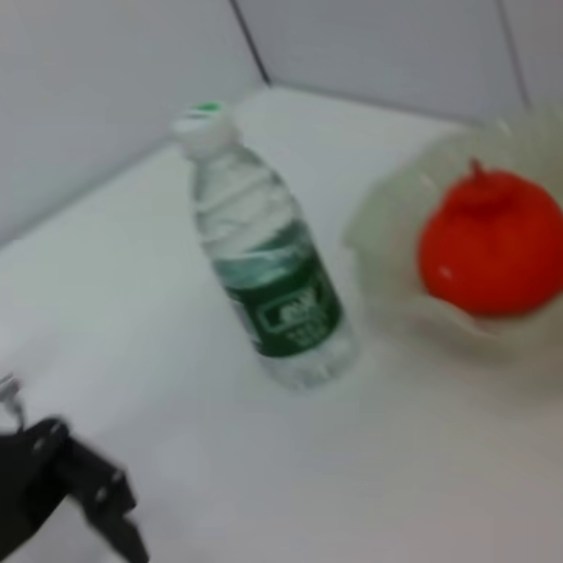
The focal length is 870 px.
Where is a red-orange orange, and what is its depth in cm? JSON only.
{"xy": [497, 246], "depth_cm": 48.3}
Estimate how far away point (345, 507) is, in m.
0.44
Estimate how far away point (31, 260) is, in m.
0.88
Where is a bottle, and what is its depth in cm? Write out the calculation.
Position in the image: (266, 262)
Edges: (190, 108), (327, 380)
Size in pixels = √((327 - 190)² + (380 - 108)²) = 305 px
Actual size ≈ 18.3 cm
Depth = focal length × actual size / size in pixels = 870 × 18.3 / 305 = 52.2 cm
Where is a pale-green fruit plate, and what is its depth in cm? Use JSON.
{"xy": [378, 233], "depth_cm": 54.8}
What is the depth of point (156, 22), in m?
0.95
